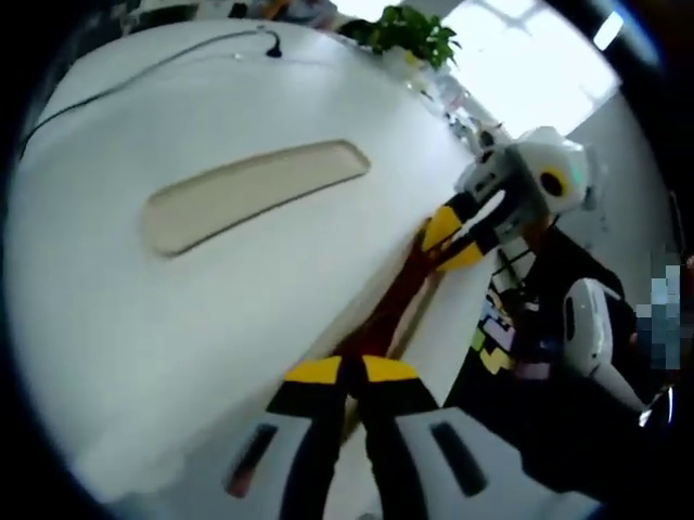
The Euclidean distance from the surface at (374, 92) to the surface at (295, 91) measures 26 cm.
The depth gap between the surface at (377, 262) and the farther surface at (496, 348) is 5 cm.
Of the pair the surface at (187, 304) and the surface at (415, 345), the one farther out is the surface at (415, 345).
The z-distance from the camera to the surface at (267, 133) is 21 cm.
